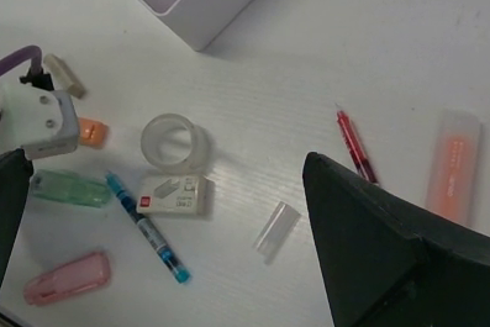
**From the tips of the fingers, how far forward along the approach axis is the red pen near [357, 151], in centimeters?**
Something like 10.9 centimeters.

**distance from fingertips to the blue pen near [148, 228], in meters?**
Around 0.253 meters to the blue pen near [148, 228].

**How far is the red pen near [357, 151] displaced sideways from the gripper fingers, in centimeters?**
Roughly 12.6 centimeters right.

